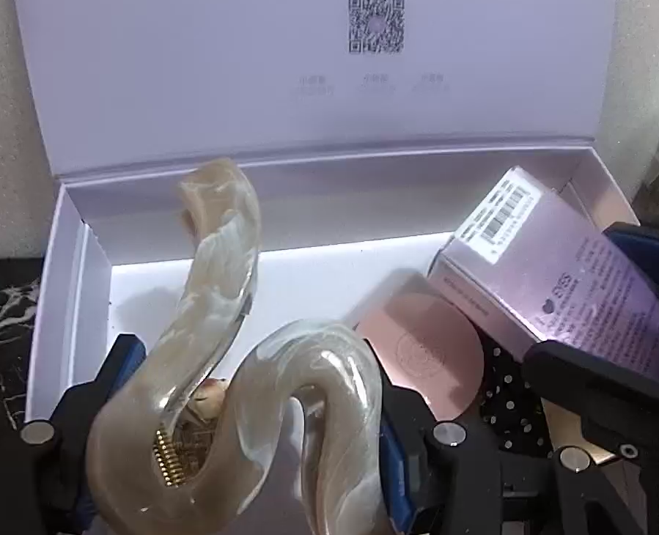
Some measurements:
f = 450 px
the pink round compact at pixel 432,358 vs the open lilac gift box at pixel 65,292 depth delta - 0.027 m.
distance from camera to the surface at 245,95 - 0.132 m.
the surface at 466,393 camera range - 0.152 m.
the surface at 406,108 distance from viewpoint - 0.147 m.
